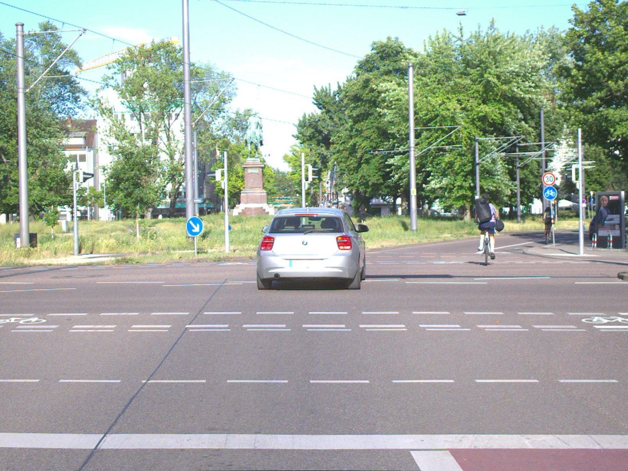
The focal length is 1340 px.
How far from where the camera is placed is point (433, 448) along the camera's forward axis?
333 inches

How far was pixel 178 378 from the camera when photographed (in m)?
11.7

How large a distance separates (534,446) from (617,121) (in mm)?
48134

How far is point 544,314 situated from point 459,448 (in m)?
9.61

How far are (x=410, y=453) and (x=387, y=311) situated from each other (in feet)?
32.0

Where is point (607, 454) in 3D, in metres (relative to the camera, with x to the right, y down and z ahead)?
(1.80, 1.34, 8.31)

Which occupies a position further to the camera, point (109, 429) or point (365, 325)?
point (365, 325)

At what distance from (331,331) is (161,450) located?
737 centimetres

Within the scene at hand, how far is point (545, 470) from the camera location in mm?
7845

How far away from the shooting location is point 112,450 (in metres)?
8.40

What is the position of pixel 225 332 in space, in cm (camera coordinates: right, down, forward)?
(-102, 111, 1545)

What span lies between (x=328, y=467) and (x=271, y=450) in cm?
66

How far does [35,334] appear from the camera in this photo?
1538cm

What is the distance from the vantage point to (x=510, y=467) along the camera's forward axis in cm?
787

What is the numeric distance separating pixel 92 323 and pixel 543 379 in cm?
679

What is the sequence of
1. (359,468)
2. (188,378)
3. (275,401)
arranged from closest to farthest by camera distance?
(359,468) → (275,401) → (188,378)

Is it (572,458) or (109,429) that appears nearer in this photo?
(572,458)

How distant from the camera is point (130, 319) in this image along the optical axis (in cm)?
1731

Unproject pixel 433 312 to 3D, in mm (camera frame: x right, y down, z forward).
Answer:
(1607, 1029, 18099)

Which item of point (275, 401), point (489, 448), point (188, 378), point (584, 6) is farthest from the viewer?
point (584, 6)

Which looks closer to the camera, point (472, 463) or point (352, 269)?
point (472, 463)

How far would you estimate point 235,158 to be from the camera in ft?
153

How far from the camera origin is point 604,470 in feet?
25.8
